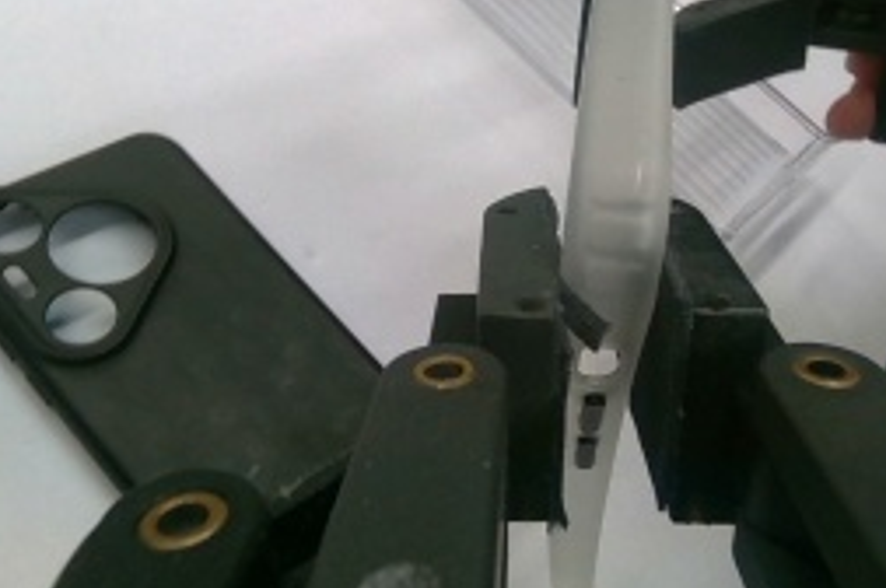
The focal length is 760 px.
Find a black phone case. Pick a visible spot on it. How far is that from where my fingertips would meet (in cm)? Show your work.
Where the fingertips would meet: at (575, 259), depth ≈ 11.2 cm
Black phone case: at (141, 334), depth ≈ 21.4 cm
Ahead = object depth - fingertip depth = 21.4 - 11.2 = 10.2 cm
Right of the fingertips ≈ -11.3 cm
Down from the fingertips ≈ 2.3 cm
Distance = √(ahead² + right² + down²) = √(10.2² + (-11.3)² + 2.3²) = 15.4 cm
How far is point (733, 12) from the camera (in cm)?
18.1
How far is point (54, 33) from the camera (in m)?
0.273
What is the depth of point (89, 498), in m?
0.195
